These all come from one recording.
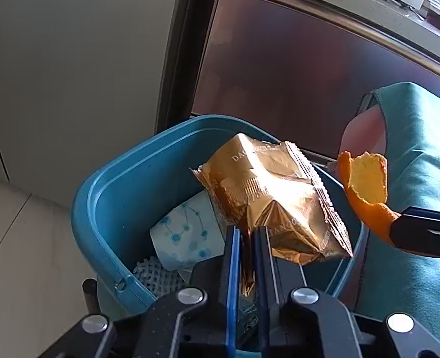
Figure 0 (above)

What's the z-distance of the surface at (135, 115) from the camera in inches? 23.2
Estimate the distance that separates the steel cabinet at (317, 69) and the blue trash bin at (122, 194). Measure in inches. 18.0
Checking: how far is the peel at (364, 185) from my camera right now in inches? 6.5
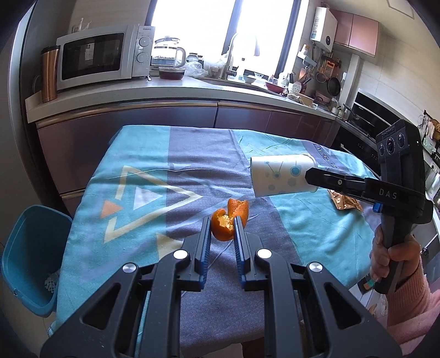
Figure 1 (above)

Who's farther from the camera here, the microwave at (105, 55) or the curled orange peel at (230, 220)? microwave
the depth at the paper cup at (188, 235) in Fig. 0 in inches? 12.2
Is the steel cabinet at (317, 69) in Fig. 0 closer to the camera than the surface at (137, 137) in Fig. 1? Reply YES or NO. NO
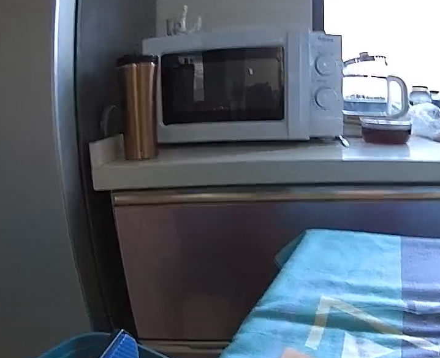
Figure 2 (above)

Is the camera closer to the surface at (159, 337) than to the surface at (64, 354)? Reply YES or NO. NO
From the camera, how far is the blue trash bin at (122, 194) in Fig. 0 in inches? 9.9
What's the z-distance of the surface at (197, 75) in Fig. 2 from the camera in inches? 32.0
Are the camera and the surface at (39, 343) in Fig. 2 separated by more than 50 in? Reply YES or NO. NO
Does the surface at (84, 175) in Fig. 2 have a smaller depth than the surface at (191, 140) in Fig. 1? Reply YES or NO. NO
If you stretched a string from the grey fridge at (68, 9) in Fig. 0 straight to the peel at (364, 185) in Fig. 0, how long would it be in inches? 21.6
